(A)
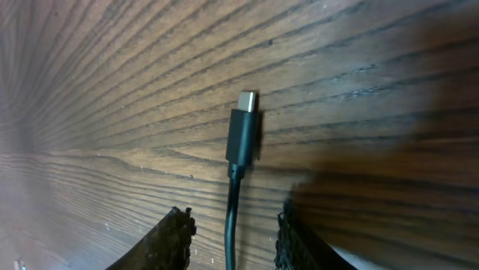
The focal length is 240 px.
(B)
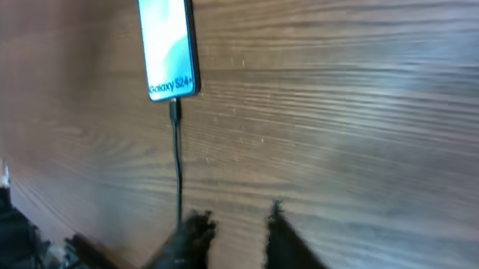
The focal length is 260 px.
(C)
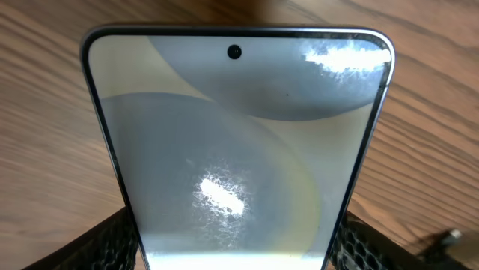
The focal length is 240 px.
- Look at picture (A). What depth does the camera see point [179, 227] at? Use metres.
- Approximately 0.077 m
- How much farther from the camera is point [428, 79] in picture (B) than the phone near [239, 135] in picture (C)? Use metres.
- 0.084 m
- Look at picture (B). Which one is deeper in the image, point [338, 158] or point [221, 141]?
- Point [221, 141]
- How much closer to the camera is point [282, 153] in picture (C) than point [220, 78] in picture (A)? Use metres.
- 0.029 m
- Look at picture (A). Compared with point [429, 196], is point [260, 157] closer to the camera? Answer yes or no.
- No
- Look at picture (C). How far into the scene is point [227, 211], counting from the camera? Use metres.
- Approximately 0.082 m
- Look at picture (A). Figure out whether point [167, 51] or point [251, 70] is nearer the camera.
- Point [251, 70]
